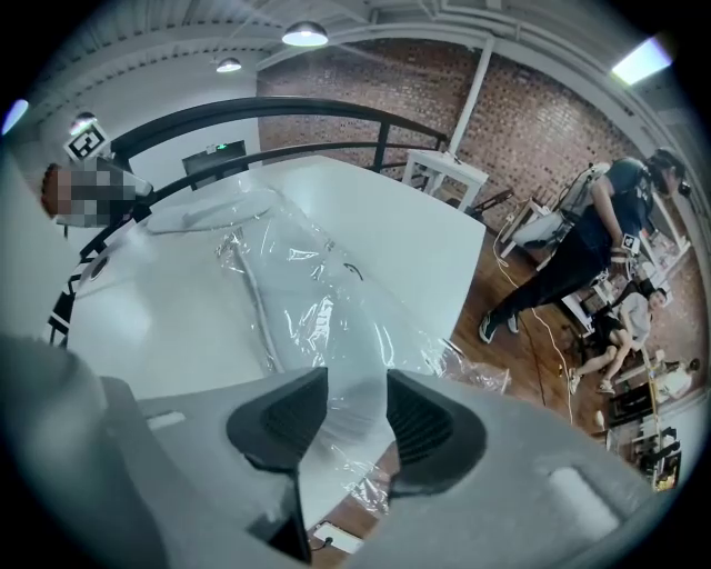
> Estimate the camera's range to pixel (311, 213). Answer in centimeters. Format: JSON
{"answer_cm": 26.3}
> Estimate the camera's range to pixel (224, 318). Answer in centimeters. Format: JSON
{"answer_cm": 13.8}
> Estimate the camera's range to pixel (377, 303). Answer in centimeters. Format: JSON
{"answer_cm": 16.8}
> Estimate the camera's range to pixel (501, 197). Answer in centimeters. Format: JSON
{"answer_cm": 98.0}
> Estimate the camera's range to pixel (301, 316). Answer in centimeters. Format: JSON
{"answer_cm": 15.2}
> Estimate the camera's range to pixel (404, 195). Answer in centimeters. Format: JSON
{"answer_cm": 35.5}
